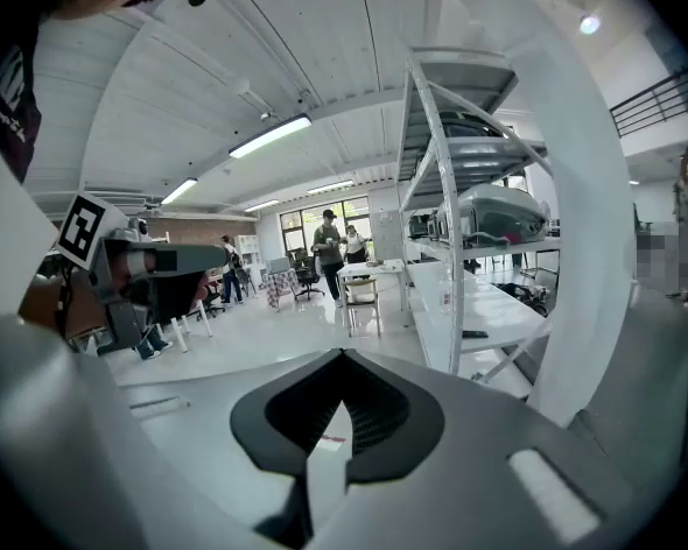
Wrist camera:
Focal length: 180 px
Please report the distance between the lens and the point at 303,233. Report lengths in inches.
172.0 in
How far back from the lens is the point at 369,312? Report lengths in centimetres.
261.2 cm
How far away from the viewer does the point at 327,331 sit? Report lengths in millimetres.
2257 mm
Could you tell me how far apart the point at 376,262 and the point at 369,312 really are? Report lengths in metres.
0.860 m
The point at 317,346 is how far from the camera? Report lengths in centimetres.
194.8 cm
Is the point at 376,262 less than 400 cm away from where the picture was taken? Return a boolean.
true
